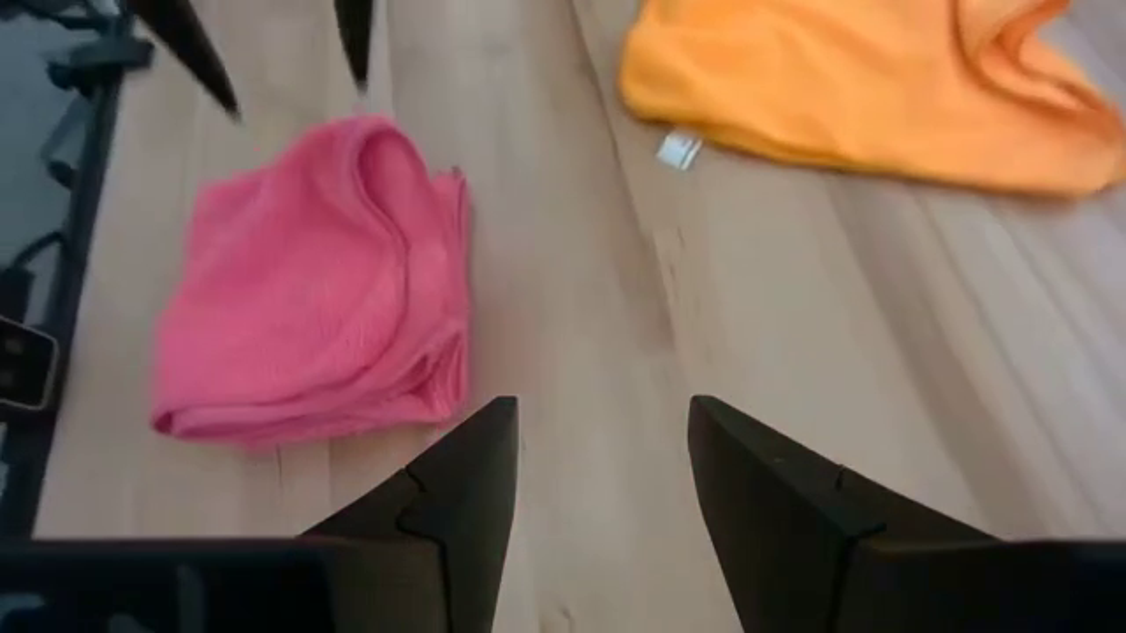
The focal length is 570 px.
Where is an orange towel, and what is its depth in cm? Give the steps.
Position in the image: (845, 88)
Endpoints: (623, 99), (1104, 99)
Apparent size = 1104 − 623 = 481 px
True size ≈ 28.5 cm
Distance from the camera = focal length × true size ÷ apparent size = 570 × 28.5 ÷ 481 = 33.8 cm
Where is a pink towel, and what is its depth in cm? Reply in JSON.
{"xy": [317, 280], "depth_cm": 28.3}
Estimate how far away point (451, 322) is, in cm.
27.6
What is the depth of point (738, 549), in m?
0.085
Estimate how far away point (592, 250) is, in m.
0.332
